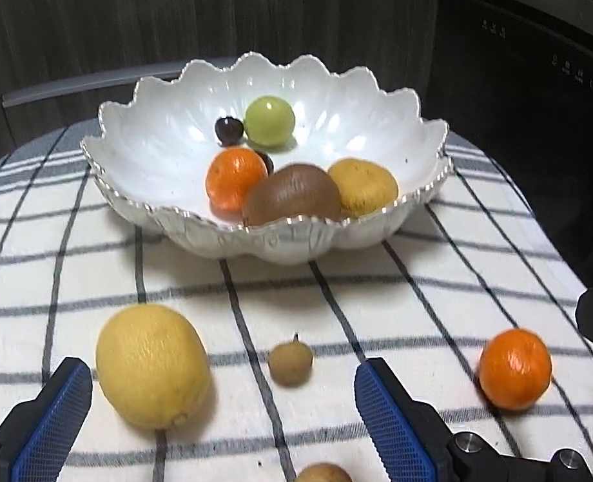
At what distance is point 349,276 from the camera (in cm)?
26.8

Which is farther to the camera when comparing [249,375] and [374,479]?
[249,375]

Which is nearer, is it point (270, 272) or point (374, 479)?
point (374, 479)

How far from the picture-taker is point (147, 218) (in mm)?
222

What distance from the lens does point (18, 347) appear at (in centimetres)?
19.5

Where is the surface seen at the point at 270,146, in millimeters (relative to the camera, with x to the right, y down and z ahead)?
(-23, -88, 364)

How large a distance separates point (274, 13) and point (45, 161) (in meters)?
0.575

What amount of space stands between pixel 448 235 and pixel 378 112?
136mm

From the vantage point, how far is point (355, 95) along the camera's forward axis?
38.0 cm

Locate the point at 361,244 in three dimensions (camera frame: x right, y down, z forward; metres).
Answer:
(0.040, 0.002, 0.244)

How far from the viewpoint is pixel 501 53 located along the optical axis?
57.8cm

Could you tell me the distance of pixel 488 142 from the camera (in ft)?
2.247

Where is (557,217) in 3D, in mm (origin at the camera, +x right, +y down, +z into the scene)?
(420, -41, 533)

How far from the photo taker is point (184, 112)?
0.368 meters

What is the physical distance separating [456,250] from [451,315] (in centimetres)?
6.7

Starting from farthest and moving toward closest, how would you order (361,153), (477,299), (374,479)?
(361,153) → (477,299) → (374,479)

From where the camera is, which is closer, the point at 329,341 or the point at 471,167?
the point at 329,341

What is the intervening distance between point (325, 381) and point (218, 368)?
6.0 centimetres

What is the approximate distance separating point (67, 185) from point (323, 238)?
26.0cm

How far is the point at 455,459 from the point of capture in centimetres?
7.2

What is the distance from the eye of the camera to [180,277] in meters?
0.256

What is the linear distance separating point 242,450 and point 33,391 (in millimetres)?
124

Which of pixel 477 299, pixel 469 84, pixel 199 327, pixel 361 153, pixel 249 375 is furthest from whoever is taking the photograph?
pixel 469 84
